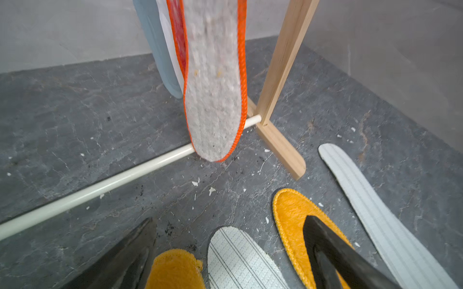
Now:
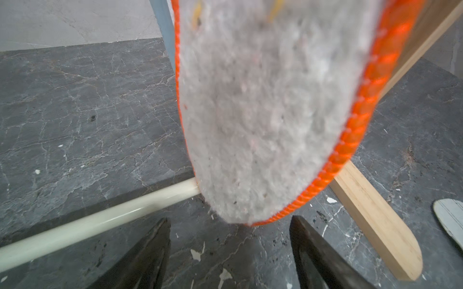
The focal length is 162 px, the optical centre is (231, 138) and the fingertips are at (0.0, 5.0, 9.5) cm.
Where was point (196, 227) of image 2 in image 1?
[193, 171]
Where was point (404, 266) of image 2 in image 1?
[297, 172]
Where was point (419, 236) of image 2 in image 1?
[309, 161]
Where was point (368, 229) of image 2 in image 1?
[282, 159]
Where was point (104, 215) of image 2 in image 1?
[139, 168]
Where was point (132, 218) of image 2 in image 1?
[156, 168]
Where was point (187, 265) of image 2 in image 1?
[191, 188]
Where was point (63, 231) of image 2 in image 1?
[116, 177]
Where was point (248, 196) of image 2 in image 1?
[219, 141]
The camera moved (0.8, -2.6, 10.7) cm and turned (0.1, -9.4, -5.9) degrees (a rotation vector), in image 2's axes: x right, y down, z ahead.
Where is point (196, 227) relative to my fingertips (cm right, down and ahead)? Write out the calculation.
In image 1: (193, 171)
Lens distortion: small
Corrected for the turn = (193, 171) rotated by (-0.1, 9.4, 5.9) degrees = (217, 168)
Parallax in y = 168 - 227 = -59 px
Pixels from centre = 168 - 138 = 30 px
Depth = (focal length · move down - pixels from centre · move ahead) / parallax = (162 · (-2.6) - 30 · 10.7) / (-59) = (-421.2 - 321) / (-59) = -742.2 / (-59) = 12.6 cm
Right of the camera ≈ -2.7 cm
Down from the camera ≈ 6.5 cm
Offset = (right, down, depth) - fingertips = (-2.7, 6.5, 12.6) - (0.0, 5.0, 9.5) = (-2.7, 1.5, 3.1) cm
Would closing now pinch that exact spot? no
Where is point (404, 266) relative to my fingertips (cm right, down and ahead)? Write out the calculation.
In image 1: (297, 172)
Lens distortion: small
Corrected for the turn = (297, 172) rotated by (-0.1, 9.4, 5.9) degrees = (326, 184)
Parallax in y = 184 - 266 = -82 px
Pixels from centre = 184 - 138 = 46 px
Depth = (focal length · move down - pixels from centre · move ahead) / parallax = (162 · (-2.6) - 46 · 10.7) / (-82) = (-421.2 - 492.2) / (-82) = -913.4 / (-82) = 11.1 cm
Right of the camera ≈ 11.9 cm
Down from the camera ≈ 8.3 cm
Offset = (right, down, depth) - fingertips = (11.9, 8.3, 11.1) - (0.0, 5.0, 9.5) = (11.9, 3.3, 1.6) cm
Would closing now pinch that exact spot? no
